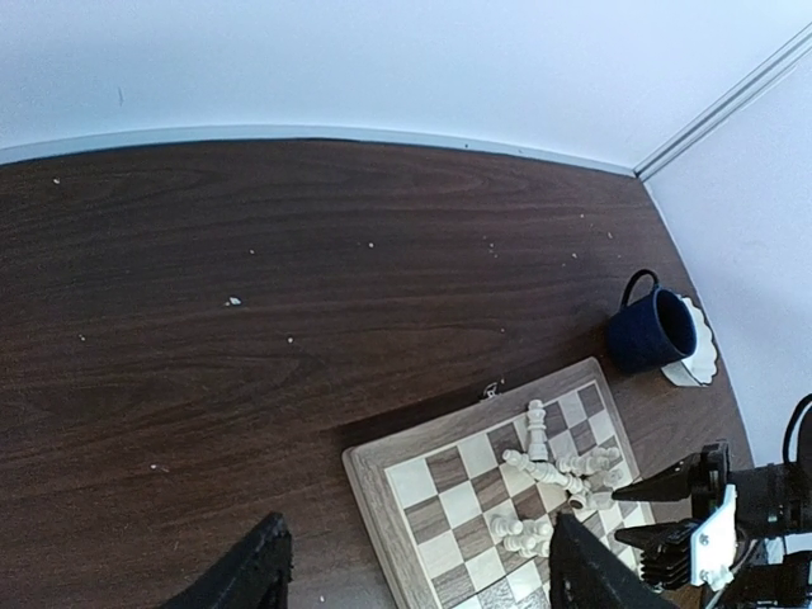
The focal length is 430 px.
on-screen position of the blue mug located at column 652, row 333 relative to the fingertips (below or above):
above
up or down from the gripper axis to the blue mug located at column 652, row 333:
down
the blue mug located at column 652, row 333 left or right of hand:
right
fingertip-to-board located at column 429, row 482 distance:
22.4 centimeters
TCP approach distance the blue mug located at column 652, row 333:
31.9 centimeters
